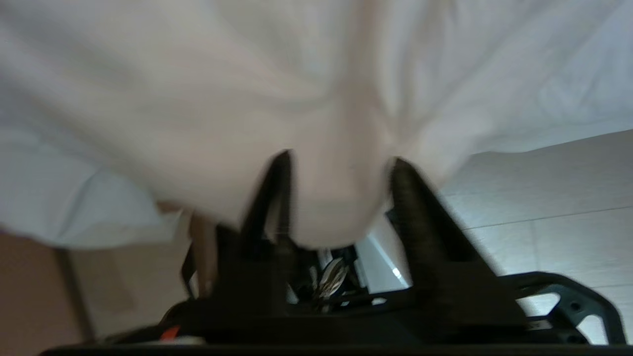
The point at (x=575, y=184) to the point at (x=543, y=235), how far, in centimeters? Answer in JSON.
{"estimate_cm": 15.4}
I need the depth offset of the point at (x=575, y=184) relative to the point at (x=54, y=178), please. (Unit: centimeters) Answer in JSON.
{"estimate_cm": 51.6}
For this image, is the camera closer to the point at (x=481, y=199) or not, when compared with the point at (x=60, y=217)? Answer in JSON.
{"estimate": false}
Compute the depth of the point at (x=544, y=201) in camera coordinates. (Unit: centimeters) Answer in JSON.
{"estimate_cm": 84.7}
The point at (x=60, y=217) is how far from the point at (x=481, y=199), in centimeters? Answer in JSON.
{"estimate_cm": 89.5}
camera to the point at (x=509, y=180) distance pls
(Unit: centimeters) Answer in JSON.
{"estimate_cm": 84.6}
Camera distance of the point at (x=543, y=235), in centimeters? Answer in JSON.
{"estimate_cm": 86.8}
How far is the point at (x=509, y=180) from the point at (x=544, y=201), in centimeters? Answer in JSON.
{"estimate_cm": 11.2}
